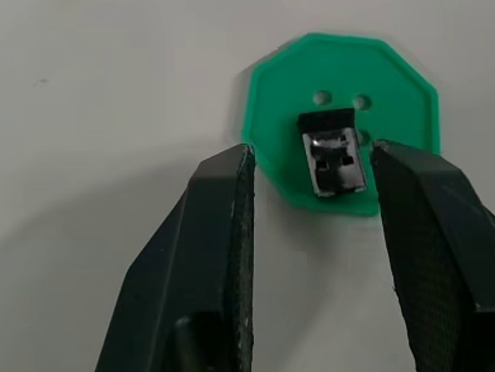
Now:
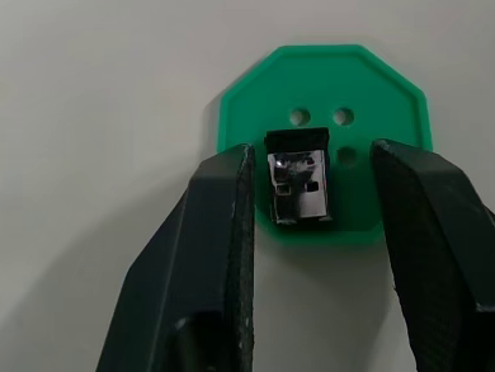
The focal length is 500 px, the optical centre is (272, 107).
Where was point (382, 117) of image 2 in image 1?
[396, 109]
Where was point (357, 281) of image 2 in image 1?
[351, 248]
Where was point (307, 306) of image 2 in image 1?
[303, 263]
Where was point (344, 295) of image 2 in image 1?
[338, 258]
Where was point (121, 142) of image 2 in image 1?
[153, 95]
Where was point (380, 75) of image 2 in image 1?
[399, 71]
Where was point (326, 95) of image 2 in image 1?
[348, 82]
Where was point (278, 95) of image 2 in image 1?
[304, 75]
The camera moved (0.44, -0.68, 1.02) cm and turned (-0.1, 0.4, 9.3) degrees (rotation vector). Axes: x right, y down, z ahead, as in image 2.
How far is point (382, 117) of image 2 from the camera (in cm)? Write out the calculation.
In image 1: (396, 109)
Lens distortion: small
Corrected for the turn = (396, 109) rotated by (0.1, -0.4, -9.3) degrees = (391, 88)
Parallax in y = 88 - 117 = -29 px
Pixels from centre = 88 - 107 = -19 px
Depth = (focal length * move down - pixels from centre * move ahead) / parallax = (500 * (-0.68) - (-19) * 1.02) / (-29) = (-340 - (-19.38)) / (-29) = -320.62 / (-29) = 11.1 cm
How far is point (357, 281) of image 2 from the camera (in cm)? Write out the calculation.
In image 1: (351, 248)
Lens distortion: small
Corrected for the turn = (351, 248) rotated by (0.1, -0.4, -9.3) degrees = (369, 233)
Parallax in y = 233 - 281 = -48 px
Pixels from centre = 233 - 107 = 126 px
Depth = (focal length * move down - pixels from centre * move ahead) / parallax = (500 * (-0.68) - 126 * 1.02) / (-48) = (-340 - 128.52) / (-48) = -468.52 / (-48) = 9.8 cm
